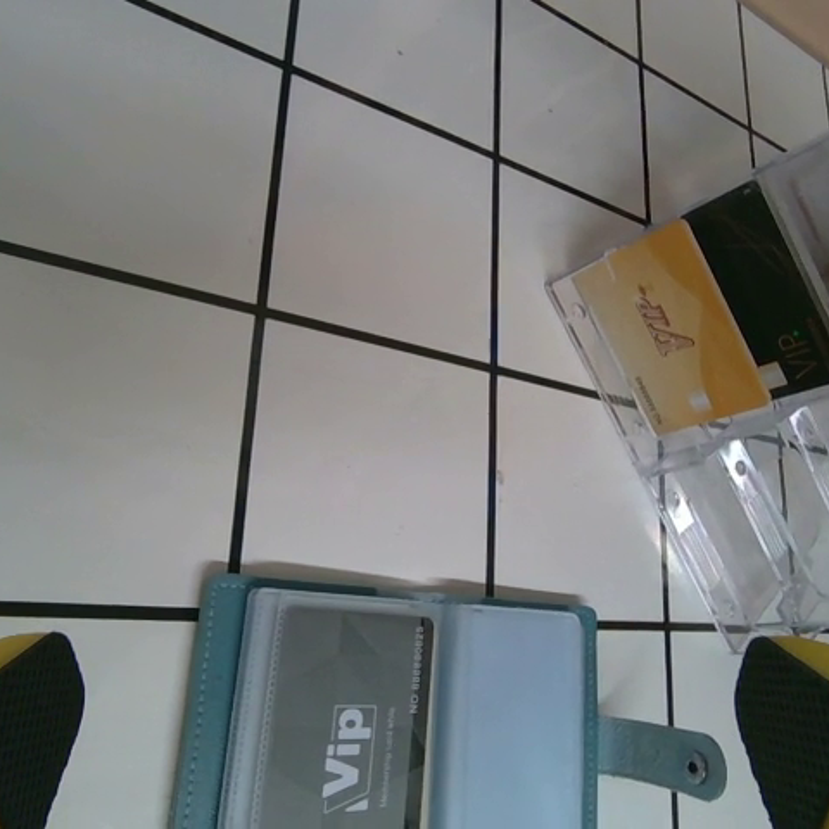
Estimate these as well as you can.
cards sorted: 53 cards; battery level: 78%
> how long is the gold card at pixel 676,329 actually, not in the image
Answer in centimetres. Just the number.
8.4
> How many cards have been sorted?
53 cards have been sorted.
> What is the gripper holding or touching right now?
Nothing
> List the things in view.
Teal card wallet, grey card, clear plastic holder, gold card, black card, white tiles
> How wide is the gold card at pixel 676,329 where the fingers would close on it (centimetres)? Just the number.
5.0
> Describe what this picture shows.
A teal card wallet with a grey Vip card in it and a clear plastic holder with a gold card and a black card sit on a white tiled surface, with the dark gripper tips at the lower edges.
